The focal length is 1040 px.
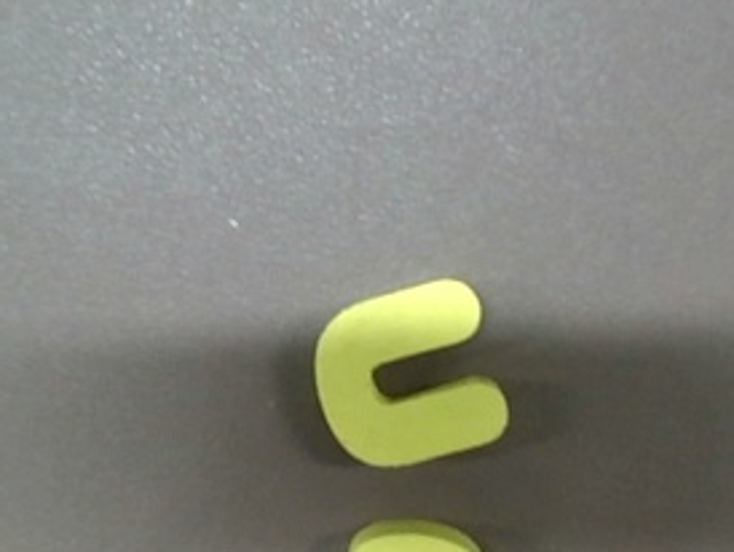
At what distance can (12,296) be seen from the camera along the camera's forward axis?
149mm

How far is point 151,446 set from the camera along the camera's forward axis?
14.9cm

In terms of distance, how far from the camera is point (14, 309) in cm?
14.9

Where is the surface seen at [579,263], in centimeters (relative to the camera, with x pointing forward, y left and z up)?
(14.4, -3.0, 0.2)

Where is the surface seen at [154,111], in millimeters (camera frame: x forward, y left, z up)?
(146, 29, 23)

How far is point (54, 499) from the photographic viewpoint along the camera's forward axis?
150 millimetres

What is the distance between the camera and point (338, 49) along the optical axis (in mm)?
144

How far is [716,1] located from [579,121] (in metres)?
0.025

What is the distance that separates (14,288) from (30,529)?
35mm

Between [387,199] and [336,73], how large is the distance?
1.9 centimetres

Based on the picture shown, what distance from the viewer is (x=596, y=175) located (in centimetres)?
14.3

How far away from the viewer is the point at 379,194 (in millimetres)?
145

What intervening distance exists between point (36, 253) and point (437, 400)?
2.36 inches

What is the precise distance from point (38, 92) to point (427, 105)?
0.177 ft

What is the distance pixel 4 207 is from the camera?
0.148 metres

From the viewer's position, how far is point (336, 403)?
0.140 m

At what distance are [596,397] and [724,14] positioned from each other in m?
0.056

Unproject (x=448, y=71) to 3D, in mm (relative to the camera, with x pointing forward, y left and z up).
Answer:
(143, -11, 28)
